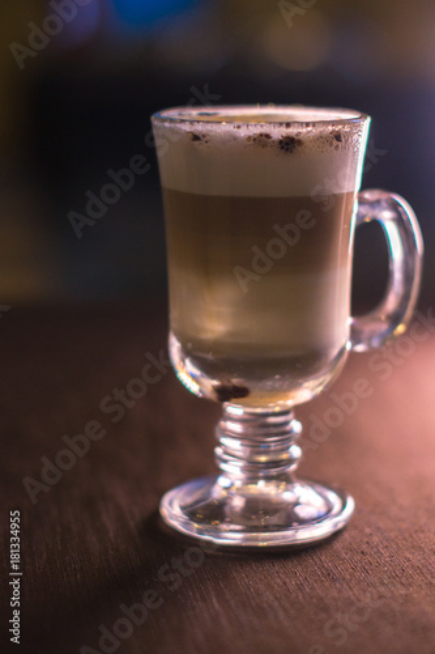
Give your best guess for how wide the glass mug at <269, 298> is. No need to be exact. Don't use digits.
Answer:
Eighty-one millimetres
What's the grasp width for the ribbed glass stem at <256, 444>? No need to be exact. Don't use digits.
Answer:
Twenty-eight millimetres
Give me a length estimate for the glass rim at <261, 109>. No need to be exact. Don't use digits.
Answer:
Seventy-six millimetres
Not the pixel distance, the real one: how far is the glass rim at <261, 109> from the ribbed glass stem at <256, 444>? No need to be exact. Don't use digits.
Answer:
One hundred twenty-two millimetres
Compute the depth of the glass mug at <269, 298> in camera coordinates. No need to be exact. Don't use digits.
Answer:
Four hundred eighty-five millimetres
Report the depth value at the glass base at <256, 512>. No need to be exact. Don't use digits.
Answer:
Five hundred six millimetres
